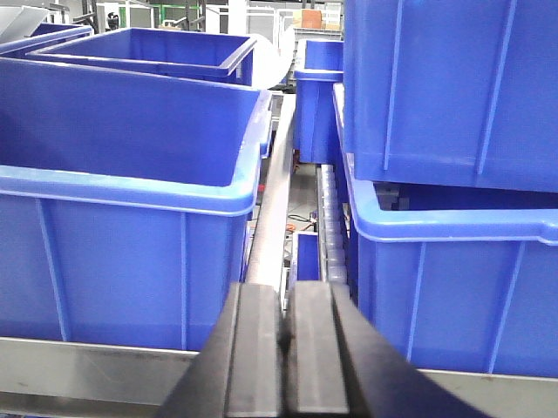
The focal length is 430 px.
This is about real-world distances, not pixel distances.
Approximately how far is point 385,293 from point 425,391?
0.28 m

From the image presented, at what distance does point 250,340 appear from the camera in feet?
0.29

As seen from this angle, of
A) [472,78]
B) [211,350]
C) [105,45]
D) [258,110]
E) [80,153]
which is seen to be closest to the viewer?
[211,350]

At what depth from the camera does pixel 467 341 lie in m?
0.36

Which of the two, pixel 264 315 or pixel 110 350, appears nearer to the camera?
pixel 264 315

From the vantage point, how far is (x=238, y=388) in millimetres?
76

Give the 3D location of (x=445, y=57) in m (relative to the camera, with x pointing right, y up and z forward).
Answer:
(0.121, 0.098, 0.312)

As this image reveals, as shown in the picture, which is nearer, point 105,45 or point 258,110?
point 258,110

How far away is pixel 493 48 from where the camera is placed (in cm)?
30.6

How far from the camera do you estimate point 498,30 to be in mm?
300

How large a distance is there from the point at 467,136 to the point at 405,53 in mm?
84

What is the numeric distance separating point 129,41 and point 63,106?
0.47 metres

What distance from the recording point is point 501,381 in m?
0.37

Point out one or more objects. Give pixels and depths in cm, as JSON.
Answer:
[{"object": "crate", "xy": [122, 252], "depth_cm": 32.2}]

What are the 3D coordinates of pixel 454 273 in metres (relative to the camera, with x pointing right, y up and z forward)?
(0.132, -0.059, 0.322)

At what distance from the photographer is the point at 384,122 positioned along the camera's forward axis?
344 millimetres

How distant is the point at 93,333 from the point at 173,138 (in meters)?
0.32

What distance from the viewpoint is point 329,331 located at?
94mm
